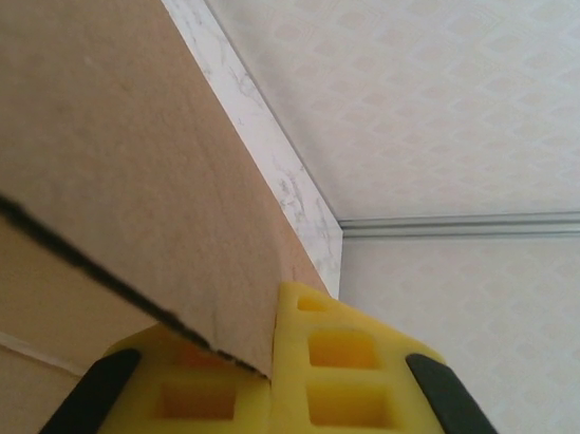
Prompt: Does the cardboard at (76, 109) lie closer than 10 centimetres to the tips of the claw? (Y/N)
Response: Y

